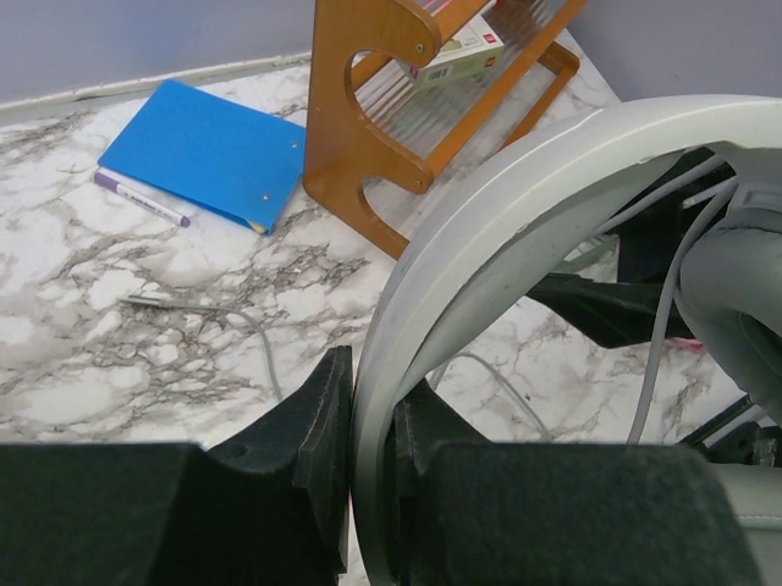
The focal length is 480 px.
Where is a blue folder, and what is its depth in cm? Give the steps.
Location: (224, 155)
Edge pixels: (133, 117), (294, 185)
Size in pixels = √((294 - 133)² + (185 - 117)²) = 175 px
Physical size ≈ 22.6 cm
Distance = focal length × physical size / size in pixels = 480 × 22.6 / 175 = 62.0 cm
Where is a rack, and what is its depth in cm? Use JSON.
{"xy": [373, 127], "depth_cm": 46.3}
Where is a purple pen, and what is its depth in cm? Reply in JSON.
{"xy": [102, 180], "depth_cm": 56.5}
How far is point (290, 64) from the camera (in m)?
0.704
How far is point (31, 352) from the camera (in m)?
0.485
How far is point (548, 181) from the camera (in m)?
0.095
